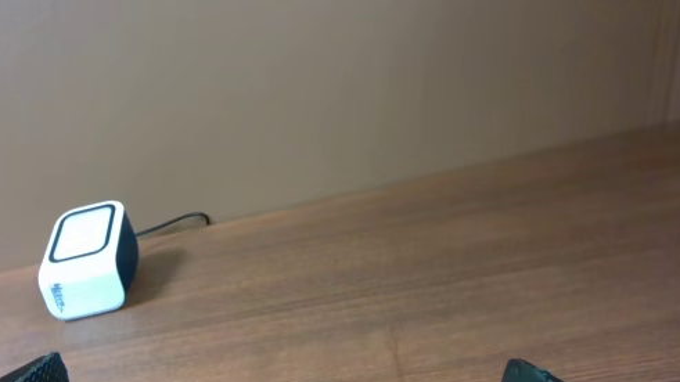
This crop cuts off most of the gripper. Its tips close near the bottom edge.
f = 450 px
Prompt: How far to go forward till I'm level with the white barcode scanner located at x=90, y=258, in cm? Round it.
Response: Approx. 35 cm.

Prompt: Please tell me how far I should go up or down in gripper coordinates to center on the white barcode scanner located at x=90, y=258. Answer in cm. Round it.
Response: The gripper should go 17 cm down.

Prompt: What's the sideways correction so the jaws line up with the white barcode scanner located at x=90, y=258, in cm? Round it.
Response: Maybe 21 cm left.

